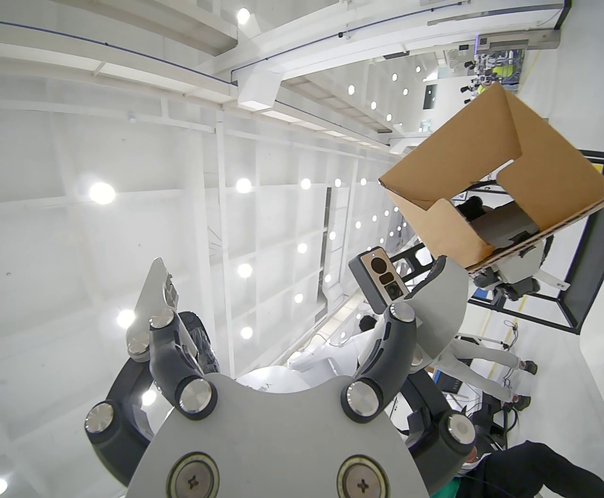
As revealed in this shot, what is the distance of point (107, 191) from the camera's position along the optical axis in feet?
8.898

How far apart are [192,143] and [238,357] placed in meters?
3.873

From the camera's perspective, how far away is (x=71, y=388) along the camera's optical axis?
2871 millimetres

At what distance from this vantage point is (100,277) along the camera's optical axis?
2.891 m

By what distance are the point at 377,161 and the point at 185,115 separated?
5.282 m

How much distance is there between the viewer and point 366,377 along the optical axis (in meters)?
0.064

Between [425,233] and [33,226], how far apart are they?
3.632 meters

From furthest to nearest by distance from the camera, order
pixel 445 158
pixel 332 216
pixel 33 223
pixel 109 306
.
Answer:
1. pixel 332 216
2. pixel 109 306
3. pixel 33 223
4. pixel 445 158

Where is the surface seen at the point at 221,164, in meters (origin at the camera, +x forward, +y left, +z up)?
(3.463, 0.983, 1.269)

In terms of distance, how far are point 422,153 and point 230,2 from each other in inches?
163.61

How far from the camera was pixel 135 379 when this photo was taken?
79mm

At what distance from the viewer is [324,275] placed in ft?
19.802

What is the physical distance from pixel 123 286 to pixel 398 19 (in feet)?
16.227

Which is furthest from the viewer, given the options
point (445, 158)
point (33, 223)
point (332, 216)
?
point (332, 216)

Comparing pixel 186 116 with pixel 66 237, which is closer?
pixel 66 237

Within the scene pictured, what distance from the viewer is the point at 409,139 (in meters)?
5.804

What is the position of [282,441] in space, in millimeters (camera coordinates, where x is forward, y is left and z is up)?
(53, 0, -46)

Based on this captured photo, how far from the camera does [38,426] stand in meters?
2.634

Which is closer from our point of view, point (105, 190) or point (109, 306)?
point (105, 190)

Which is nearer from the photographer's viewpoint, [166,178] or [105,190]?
[105,190]

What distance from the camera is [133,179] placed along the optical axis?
284.8 centimetres

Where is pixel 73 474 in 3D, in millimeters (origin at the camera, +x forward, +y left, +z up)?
(2920, 2959, -3196)

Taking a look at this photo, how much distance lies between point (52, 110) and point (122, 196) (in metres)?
1.080
